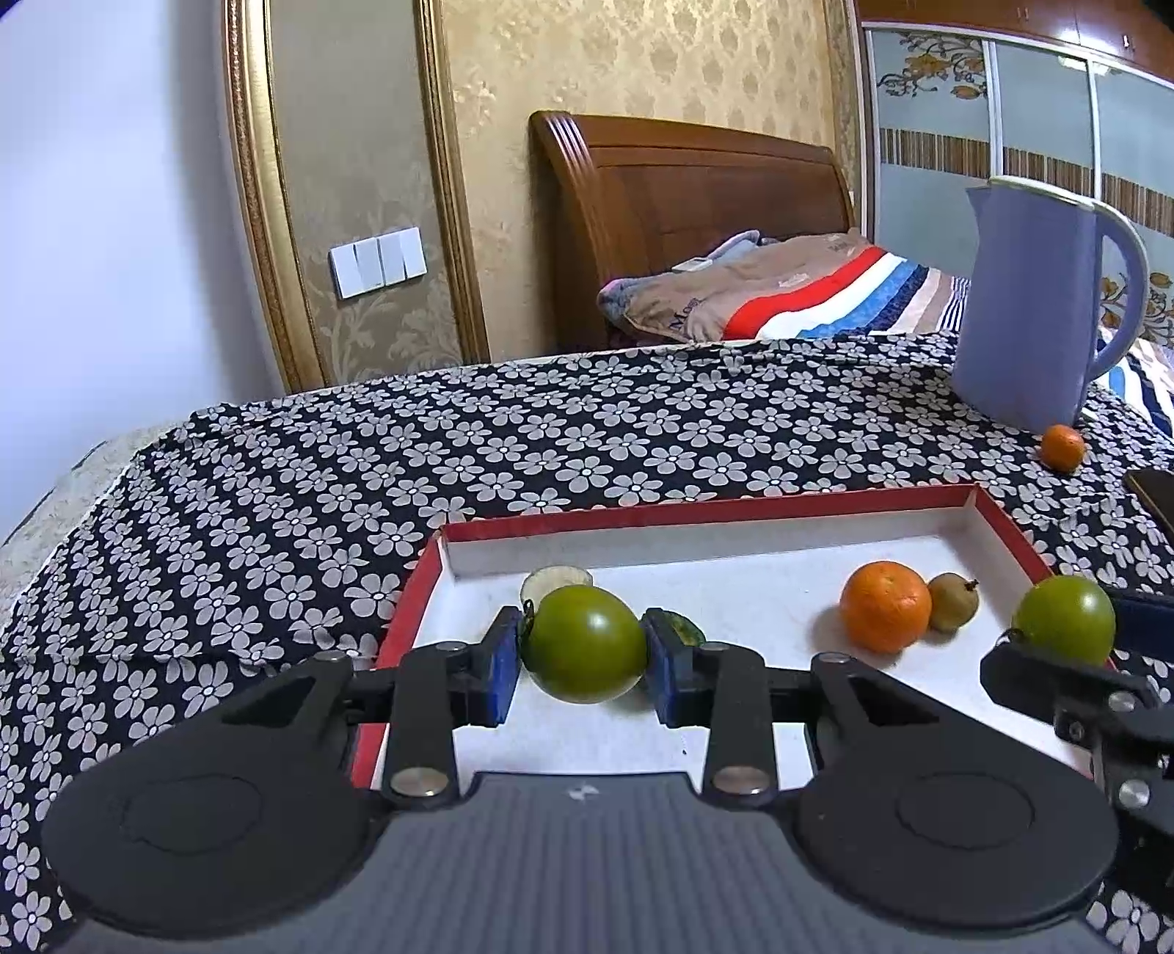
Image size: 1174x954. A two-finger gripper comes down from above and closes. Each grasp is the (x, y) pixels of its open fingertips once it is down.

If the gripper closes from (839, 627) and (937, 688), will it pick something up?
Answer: No

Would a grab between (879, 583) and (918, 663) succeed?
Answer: Yes

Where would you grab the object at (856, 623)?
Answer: [[835, 591], [930, 645]]

